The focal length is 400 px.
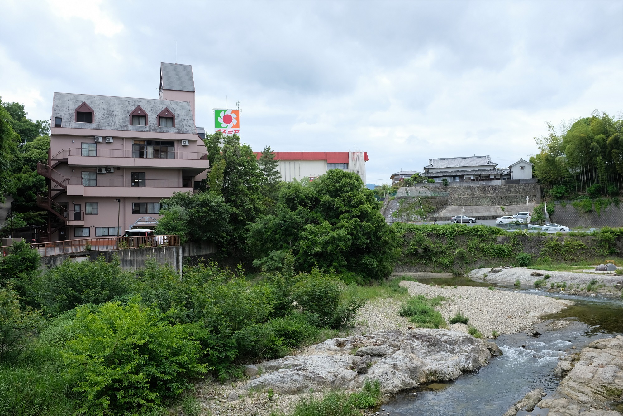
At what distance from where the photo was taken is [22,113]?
172ft

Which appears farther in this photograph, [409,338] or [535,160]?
[535,160]

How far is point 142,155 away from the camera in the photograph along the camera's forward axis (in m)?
38.1

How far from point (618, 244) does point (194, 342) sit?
41656 mm

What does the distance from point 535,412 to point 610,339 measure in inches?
332

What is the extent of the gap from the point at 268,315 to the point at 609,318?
18.4m

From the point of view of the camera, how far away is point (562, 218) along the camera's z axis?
2045 inches

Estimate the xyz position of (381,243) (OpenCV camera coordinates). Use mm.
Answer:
(5563, 2837, 32000)

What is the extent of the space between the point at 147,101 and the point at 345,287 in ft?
94.7

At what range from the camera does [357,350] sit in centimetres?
1527

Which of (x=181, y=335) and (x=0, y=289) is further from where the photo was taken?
(x=0, y=289)

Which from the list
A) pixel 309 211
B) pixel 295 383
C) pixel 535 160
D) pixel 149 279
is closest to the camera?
pixel 295 383

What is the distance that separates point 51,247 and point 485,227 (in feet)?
131

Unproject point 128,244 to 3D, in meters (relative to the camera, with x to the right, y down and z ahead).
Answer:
(-11.51, 2.27, 25.42)

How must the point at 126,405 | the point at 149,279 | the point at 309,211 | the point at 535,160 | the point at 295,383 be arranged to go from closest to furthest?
the point at 126,405 → the point at 295,383 → the point at 149,279 → the point at 309,211 → the point at 535,160

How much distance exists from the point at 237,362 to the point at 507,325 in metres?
14.3

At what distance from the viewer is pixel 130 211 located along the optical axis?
37406 mm

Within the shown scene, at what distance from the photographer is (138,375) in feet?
31.8

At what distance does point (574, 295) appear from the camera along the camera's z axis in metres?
28.9

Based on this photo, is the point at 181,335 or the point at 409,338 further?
the point at 409,338

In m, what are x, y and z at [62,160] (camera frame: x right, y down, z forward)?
(-21.90, -4.14, 35.53)

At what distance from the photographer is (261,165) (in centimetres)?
5131

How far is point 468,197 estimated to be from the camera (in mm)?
62250
